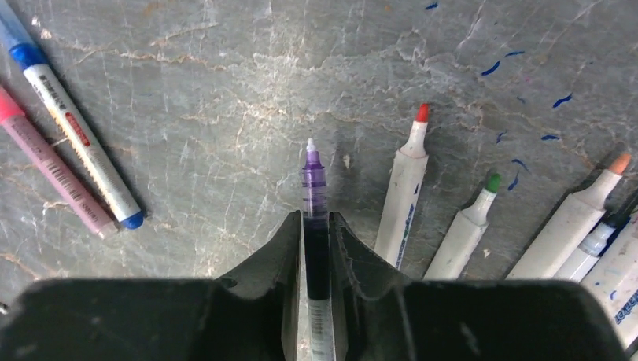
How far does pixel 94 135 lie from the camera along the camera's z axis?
179 mm

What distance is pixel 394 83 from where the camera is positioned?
0.440 feet

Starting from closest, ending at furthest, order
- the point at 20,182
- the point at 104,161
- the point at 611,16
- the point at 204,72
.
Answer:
the point at 611,16
the point at 204,72
the point at 104,161
the point at 20,182

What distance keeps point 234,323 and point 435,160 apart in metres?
0.115

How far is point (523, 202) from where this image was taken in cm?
13.6

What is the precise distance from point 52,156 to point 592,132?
9.94 inches

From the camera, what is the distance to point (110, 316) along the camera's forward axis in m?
0.032

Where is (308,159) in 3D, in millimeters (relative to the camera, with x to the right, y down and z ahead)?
(-4, -8, 134)

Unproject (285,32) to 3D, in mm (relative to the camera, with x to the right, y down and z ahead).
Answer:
(-14, -60, 138)

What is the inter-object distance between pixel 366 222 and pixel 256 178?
0.057 metres

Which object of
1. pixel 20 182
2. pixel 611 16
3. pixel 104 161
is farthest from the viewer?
pixel 20 182

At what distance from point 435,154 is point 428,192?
0.017 meters

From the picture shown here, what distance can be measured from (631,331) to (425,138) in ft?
0.359

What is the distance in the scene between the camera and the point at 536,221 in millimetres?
137

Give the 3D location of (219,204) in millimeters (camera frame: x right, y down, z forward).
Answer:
(-51, 12, 174)

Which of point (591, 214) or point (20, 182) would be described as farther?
point (20, 182)

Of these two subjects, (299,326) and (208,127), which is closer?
(208,127)

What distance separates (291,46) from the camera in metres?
0.140

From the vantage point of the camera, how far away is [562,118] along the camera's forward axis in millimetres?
124

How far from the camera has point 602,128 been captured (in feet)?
0.398

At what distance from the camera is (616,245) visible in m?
0.125

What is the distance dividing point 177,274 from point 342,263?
0.143 metres

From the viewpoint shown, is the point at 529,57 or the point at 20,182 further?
the point at 20,182
